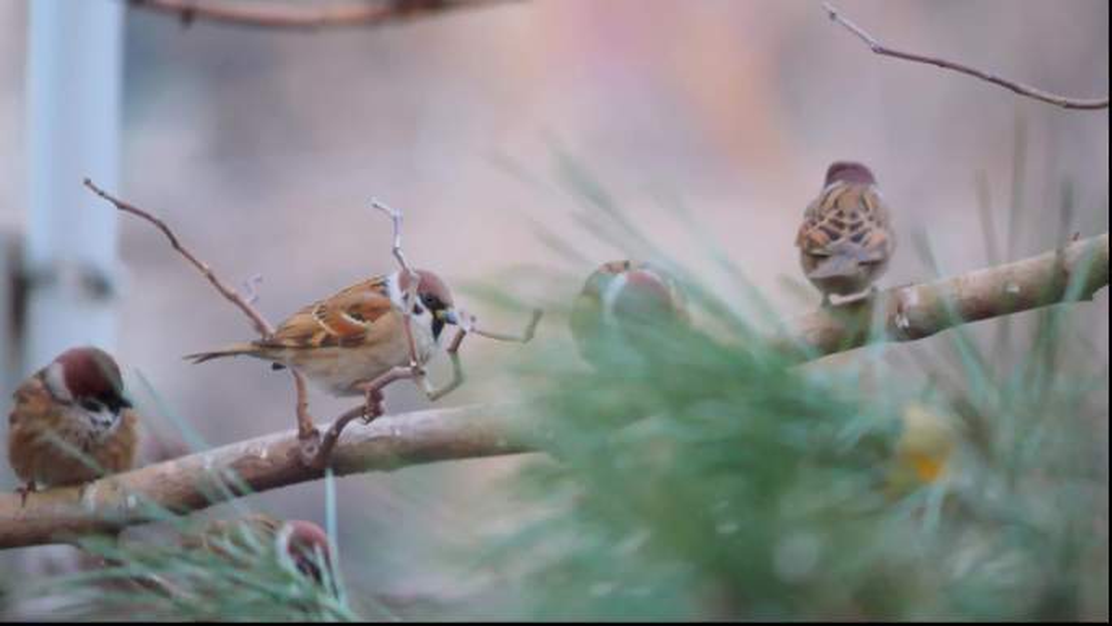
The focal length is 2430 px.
Input: Looking at this photo, is the forked twig located at column 231, row 296 or the sparrow located at column 355, row 332 farther from where the picture was taken?
Output: The sparrow.
Input: open gripper how much for the sparrow located at column 355, row 332? Write numbers in words.
Output: Five centimetres.
Input: What does the sparrow located at column 355, row 332 measure lengthwise? Write numbers in words.
Output: Fourteen centimetres.
Input: Okay, and how long is the forked twig located at column 231, row 296? Write numbers in words.
Output: Fourteen centimetres.
